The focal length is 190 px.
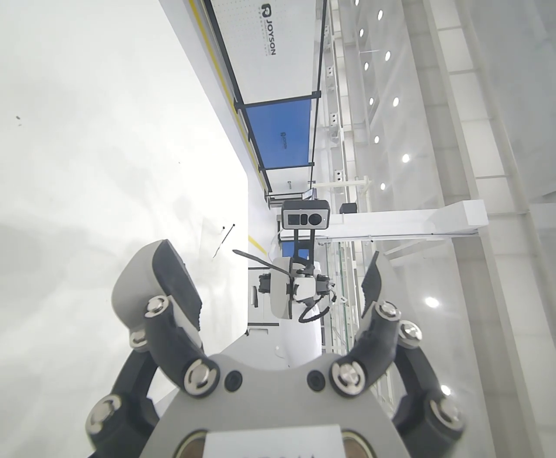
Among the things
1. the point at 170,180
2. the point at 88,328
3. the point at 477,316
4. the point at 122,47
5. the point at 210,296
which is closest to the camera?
the point at 88,328

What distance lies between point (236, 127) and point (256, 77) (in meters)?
0.486

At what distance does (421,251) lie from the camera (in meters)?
3.305

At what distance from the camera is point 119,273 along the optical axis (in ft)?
0.740

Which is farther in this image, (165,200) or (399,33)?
(399,33)

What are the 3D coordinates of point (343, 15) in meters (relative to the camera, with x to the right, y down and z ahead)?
(1.568, -4.816, 4.242)

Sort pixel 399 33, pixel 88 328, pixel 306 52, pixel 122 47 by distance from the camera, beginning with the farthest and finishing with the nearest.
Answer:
pixel 399 33 > pixel 306 52 > pixel 122 47 > pixel 88 328

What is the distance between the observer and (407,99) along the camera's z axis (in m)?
3.544

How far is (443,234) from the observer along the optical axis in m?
2.618

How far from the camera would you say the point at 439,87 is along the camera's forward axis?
309.9 cm

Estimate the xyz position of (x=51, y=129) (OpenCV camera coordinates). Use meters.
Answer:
(-0.183, -0.087, 0.160)

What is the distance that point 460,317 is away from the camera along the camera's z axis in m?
2.609

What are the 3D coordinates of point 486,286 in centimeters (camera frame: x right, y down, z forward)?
(265.3, 64.6, 237.4)

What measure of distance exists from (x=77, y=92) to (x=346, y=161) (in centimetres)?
518.3

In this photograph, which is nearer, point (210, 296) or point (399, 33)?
point (210, 296)

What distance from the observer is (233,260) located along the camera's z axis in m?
0.575

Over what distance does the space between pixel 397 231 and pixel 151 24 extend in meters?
3.286

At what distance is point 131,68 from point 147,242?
0.710ft

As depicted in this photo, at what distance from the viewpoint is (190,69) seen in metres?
0.362

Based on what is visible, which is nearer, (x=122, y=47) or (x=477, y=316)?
(x=122, y=47)

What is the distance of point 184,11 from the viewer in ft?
3.748

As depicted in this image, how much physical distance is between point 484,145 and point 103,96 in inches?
154.03

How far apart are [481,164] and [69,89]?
148.32 inches
